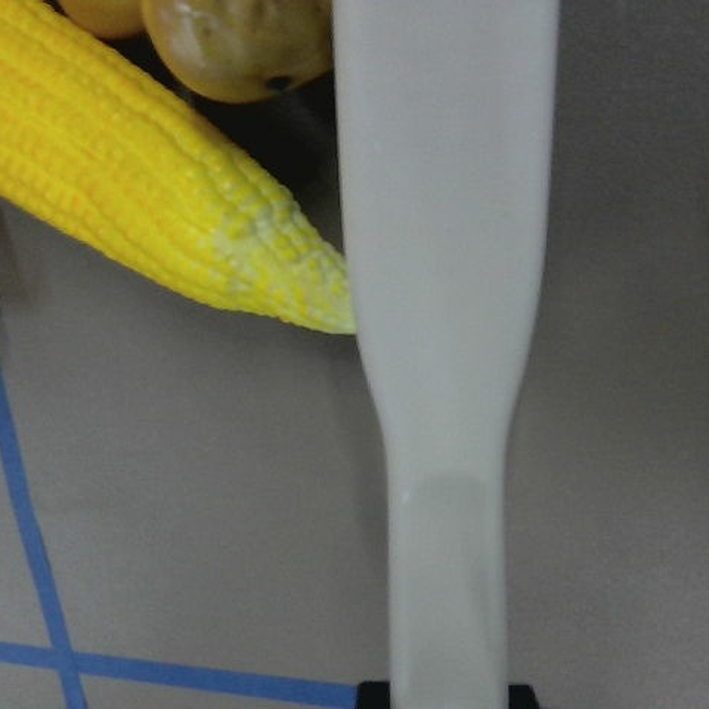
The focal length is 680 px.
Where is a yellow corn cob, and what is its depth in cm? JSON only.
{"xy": [25, 104], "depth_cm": 16.5}
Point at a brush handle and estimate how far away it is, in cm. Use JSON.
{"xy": [442, 80], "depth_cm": 10.1}
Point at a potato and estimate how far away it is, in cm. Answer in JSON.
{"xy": [232, 50], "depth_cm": 13.8}
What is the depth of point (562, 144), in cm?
17.2
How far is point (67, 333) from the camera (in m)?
0.233
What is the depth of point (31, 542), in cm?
26.4
